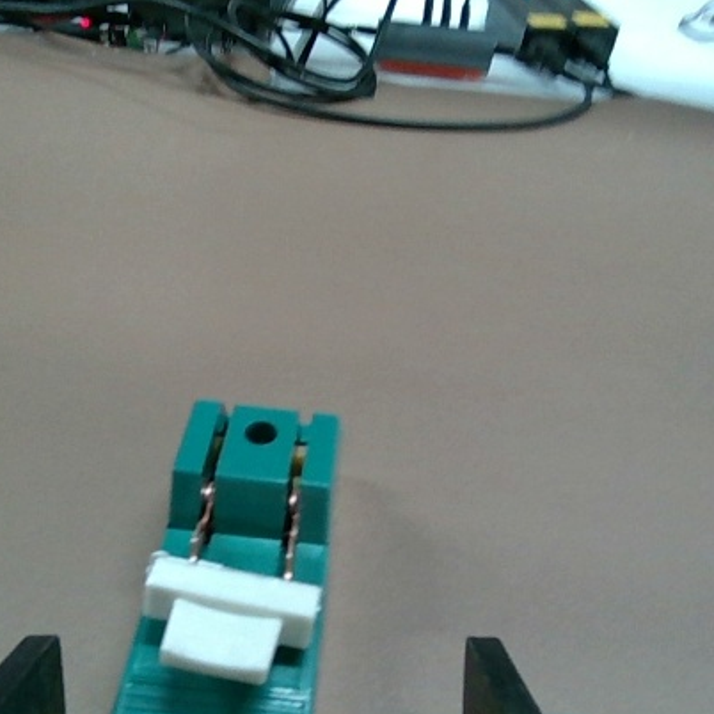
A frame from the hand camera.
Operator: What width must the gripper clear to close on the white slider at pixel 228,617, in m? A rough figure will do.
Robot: 0.02 m
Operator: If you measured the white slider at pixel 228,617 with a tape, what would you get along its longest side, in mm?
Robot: 37 mm
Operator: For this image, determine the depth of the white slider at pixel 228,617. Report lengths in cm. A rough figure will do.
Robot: 15 cm
